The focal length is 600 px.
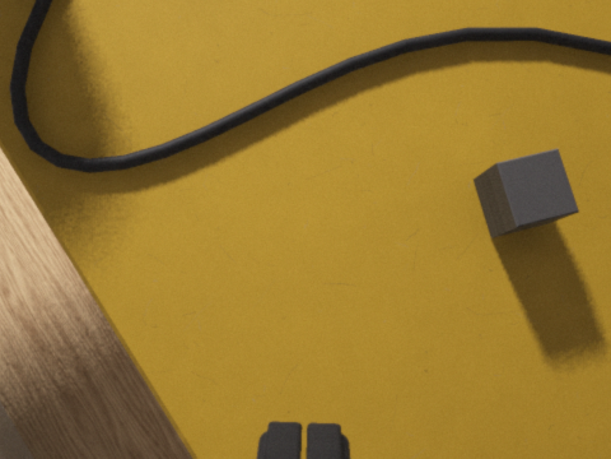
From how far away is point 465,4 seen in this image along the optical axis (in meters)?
0.28

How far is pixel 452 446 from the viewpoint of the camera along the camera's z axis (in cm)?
24.3

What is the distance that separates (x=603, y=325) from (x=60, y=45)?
0.867 ft

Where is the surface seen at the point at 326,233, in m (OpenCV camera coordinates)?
(0.009, 0.002, 0.254)

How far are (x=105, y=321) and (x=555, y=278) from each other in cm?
78.9

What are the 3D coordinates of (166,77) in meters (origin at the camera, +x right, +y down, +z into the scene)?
(-0.061, -0.066, 0.260)

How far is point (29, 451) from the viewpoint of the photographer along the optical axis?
2.878 feet

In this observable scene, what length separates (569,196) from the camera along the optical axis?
23.8cm

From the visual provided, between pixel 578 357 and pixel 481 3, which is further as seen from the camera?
pixel 481 3

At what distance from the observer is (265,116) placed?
26.1 centimetres

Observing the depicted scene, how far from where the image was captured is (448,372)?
0.815ft

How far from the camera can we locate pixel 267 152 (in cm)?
25.8

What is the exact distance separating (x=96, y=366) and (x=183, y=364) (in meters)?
0.73

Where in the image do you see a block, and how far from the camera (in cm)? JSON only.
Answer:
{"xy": [525, 193], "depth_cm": 23.6}

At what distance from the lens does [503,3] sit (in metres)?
0.28

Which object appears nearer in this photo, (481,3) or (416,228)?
(416,228)

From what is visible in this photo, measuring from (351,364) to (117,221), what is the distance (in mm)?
113
